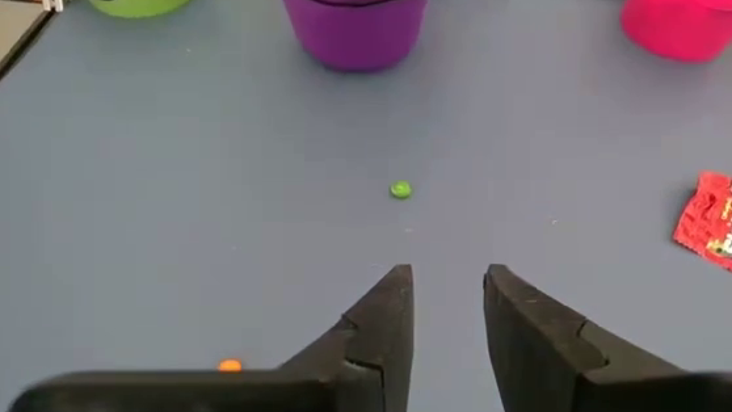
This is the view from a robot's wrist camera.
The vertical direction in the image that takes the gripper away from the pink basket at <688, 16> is down.
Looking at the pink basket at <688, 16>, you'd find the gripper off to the left in this shot.
